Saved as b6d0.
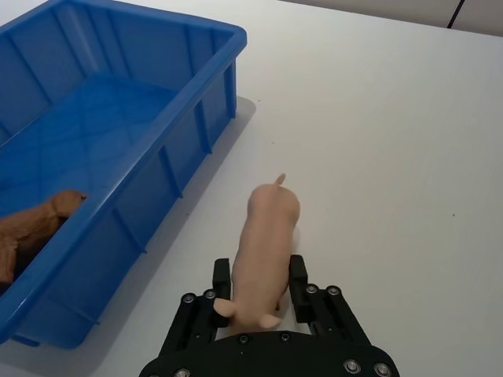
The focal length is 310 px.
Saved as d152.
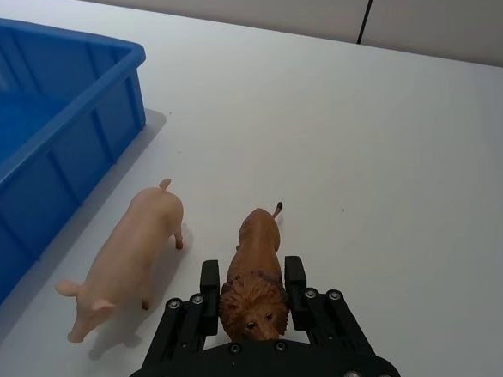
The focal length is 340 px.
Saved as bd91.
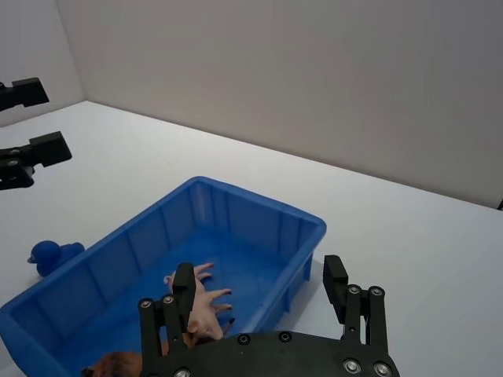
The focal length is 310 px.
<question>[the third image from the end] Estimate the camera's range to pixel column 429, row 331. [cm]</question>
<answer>17</answer>
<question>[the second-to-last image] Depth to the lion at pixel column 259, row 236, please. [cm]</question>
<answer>17</answer>
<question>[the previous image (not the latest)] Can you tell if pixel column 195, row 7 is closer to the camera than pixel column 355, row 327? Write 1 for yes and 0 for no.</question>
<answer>0</answer>
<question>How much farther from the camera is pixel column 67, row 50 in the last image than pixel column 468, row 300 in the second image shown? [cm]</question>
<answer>58</answer>
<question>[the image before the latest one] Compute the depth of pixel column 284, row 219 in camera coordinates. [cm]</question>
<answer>25</answer>
